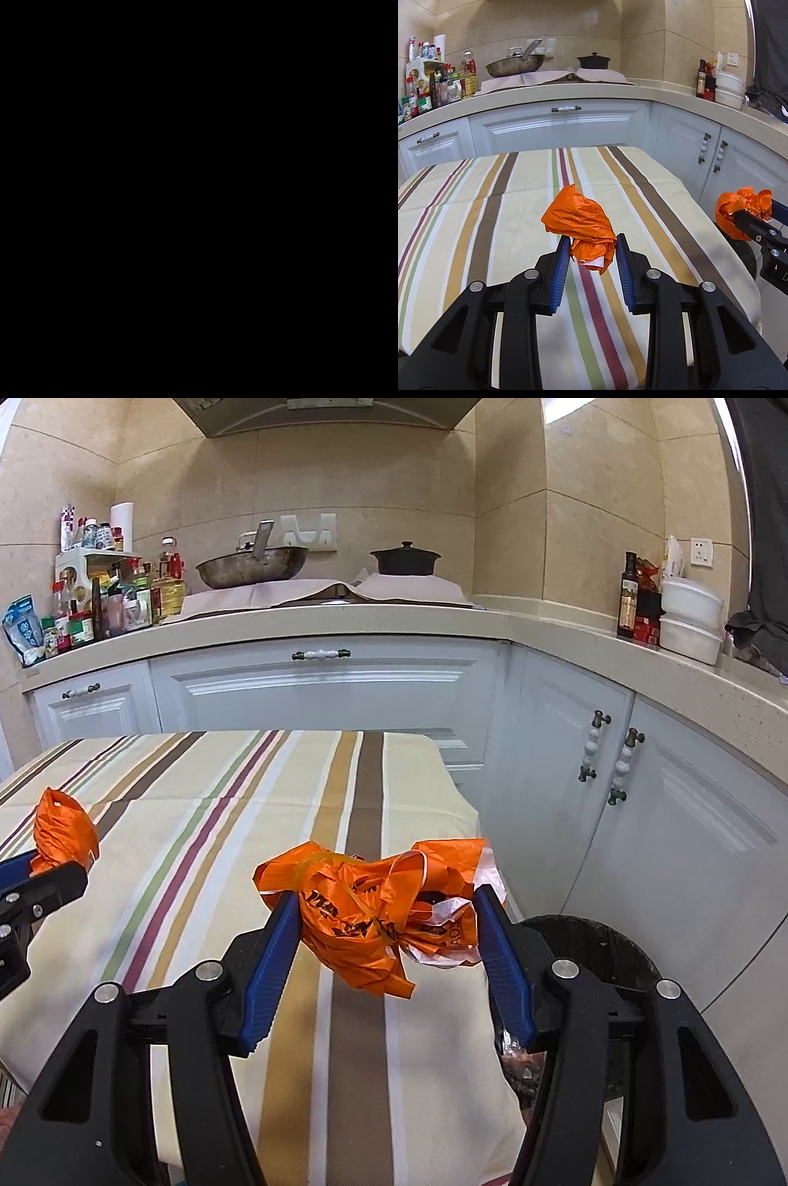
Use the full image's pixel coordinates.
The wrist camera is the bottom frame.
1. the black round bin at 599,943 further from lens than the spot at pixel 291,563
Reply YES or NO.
NO
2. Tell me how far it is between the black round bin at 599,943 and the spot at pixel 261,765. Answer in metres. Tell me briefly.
That's roughly 0.504 metres.
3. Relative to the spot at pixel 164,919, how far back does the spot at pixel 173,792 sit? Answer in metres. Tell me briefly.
Close to 0.151 metres.
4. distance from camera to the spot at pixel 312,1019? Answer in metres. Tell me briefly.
Its depth is about 0.167 metres.
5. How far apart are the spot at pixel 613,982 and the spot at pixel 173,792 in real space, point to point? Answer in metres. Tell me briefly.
0.614 metres
